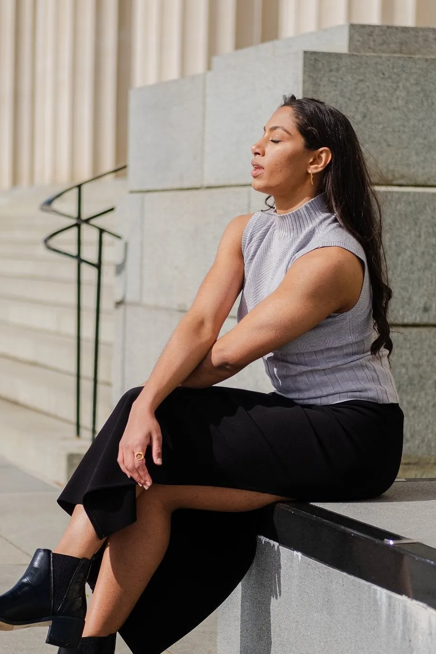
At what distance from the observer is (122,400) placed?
3.84m

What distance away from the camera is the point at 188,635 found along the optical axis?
4937mm

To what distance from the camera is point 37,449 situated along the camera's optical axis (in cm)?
831

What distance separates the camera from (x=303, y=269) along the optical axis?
13.0ft

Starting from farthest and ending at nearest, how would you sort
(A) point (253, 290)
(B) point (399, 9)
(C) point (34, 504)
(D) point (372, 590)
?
(B) point (399, 9)
(C) point (34, 504)
(A) point (253, 290)
(D) point (372, 590)

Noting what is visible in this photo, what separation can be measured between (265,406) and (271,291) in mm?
397

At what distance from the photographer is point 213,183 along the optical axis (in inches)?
263

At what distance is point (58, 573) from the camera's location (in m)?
3.76

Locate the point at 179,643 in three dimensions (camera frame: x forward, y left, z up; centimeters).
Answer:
(480, 14, -114)

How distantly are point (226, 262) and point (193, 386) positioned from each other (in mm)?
462

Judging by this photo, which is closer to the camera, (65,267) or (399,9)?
(399,9)

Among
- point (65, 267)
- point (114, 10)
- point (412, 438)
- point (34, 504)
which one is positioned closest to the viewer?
point (412, 438)

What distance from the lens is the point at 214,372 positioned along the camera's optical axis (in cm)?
400

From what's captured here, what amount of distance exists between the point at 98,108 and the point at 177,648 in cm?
1546

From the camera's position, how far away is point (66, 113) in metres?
19.6

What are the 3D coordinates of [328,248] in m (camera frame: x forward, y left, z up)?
(3.99, -0.33, 0.23)

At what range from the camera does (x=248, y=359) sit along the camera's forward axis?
3951 millimetres

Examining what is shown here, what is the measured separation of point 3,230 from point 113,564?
524 inches

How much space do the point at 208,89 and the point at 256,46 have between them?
42 cm

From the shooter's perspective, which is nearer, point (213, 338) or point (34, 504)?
point (213, 338)

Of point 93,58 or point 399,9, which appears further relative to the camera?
point 93,58

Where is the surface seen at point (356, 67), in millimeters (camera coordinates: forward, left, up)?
(5830, -595, 1115)

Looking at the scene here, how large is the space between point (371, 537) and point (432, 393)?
99.0 inches
